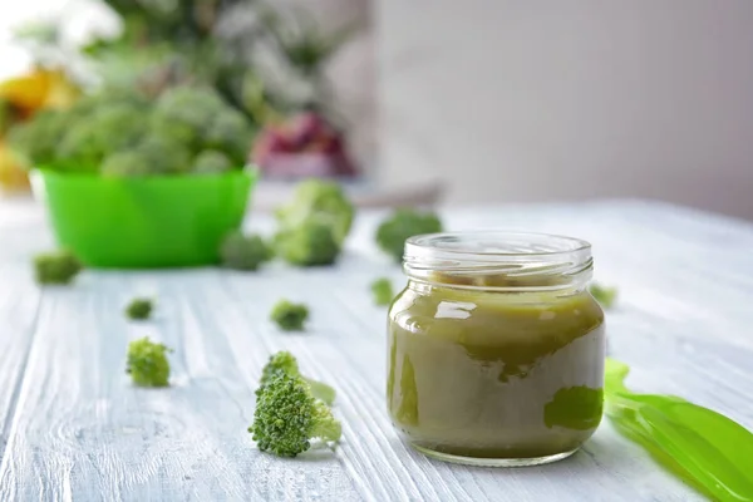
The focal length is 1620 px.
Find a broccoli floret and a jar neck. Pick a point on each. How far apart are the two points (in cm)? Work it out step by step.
Broccoli floret: pixel (291, 417), depth ≈ 47.5 cm
Jar neck: pixel (498, 262), depth ≈ 46.9 cm
Gap across the image ≈ 7.6 cm
Depth gap = 47.5 − 46.9 = 0.6 cm
Distance = √(gap across the image² + depth gap²) = √(7.6² + 0.6²) = 7.6 cm
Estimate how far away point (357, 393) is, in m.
0.539
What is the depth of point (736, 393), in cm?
53.6
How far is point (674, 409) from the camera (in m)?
0.475
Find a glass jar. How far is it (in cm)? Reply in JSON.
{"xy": [495, 348], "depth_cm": 45.8}
